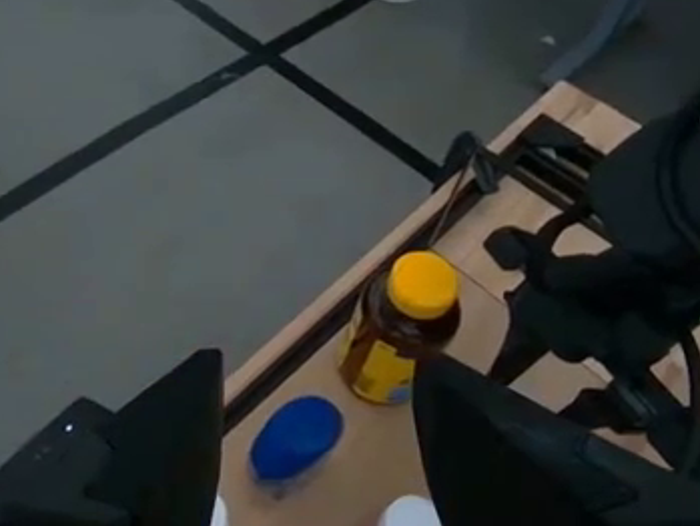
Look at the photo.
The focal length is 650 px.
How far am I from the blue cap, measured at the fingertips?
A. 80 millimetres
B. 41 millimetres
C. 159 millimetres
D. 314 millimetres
D
